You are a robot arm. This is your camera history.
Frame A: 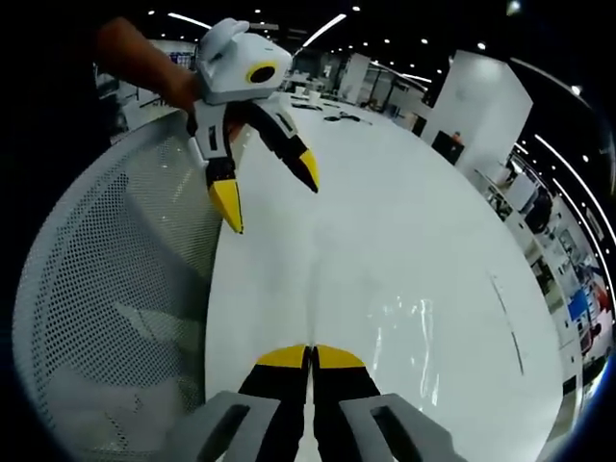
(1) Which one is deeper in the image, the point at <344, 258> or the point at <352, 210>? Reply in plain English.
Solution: I think the point at <352, 210>.
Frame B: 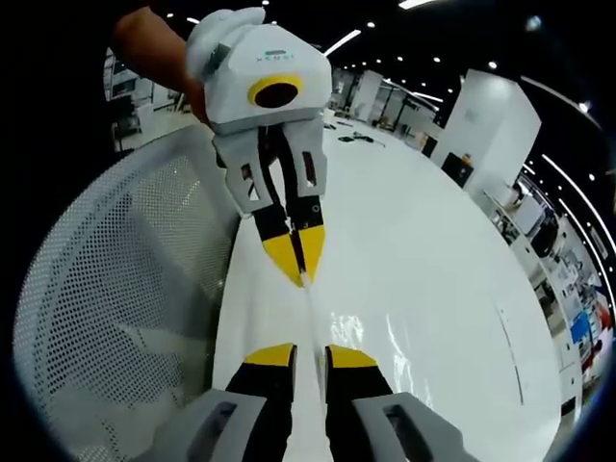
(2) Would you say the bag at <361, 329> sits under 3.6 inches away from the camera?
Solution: No
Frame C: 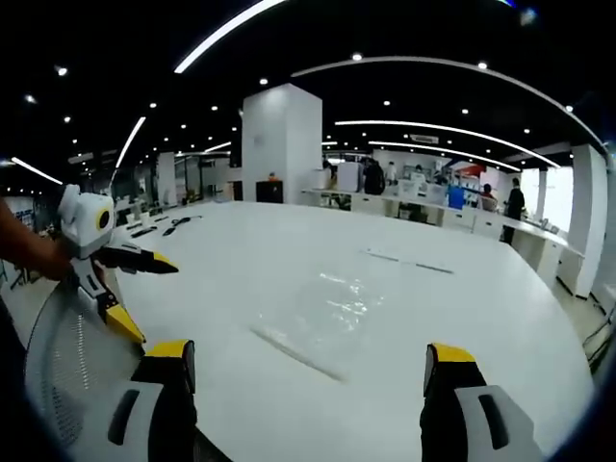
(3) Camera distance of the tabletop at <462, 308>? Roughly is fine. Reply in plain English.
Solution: That's 13 inches.
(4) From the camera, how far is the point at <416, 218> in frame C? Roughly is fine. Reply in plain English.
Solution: That's 174 inches.
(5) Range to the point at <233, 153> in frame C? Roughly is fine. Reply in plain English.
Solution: I'd say 124 inches.
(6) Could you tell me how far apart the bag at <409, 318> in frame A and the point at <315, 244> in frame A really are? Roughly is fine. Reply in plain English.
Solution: That's roughly 7 inches.
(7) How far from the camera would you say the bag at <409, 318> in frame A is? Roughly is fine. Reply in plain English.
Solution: 9 inches, roughly.
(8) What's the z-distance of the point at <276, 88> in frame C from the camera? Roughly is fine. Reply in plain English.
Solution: I'd say 92 inches.
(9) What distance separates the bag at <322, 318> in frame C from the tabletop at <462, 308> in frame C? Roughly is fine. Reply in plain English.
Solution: Roughly 12 inches in a straight line.
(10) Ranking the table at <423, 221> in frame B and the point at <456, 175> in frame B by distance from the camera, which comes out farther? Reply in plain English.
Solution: That's the point at <456, 175> in frame B.
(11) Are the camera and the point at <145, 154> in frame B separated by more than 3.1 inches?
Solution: Yes
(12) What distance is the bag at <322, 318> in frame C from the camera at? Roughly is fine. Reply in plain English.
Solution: 13 inches, roughly.
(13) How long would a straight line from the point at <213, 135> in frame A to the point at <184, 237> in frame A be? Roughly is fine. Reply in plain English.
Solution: approx 5 inches
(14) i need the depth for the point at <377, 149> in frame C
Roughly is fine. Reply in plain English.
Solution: 206 inches from the camera.
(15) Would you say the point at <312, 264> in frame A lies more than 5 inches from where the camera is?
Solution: Yes
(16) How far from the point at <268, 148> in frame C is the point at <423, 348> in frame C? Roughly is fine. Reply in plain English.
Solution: About 119 inches, straight-line.
